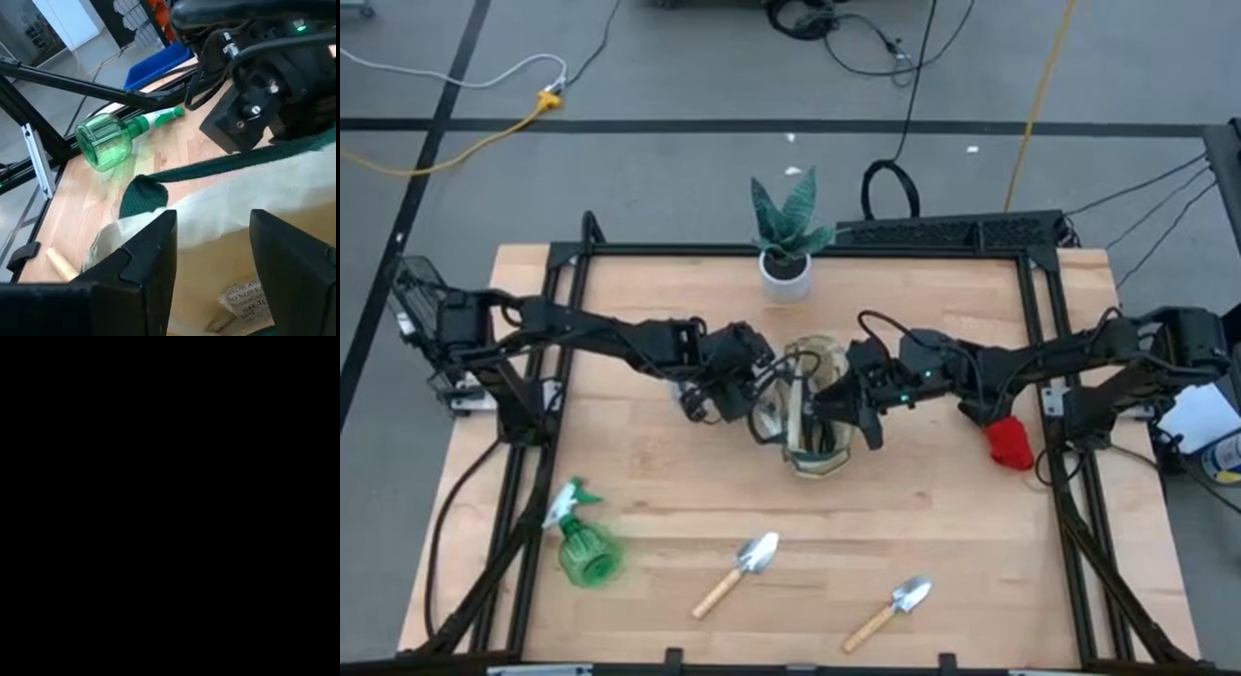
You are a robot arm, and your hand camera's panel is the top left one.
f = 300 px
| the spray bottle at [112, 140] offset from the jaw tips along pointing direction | 14.5 inches |
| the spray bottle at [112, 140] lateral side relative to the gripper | left |
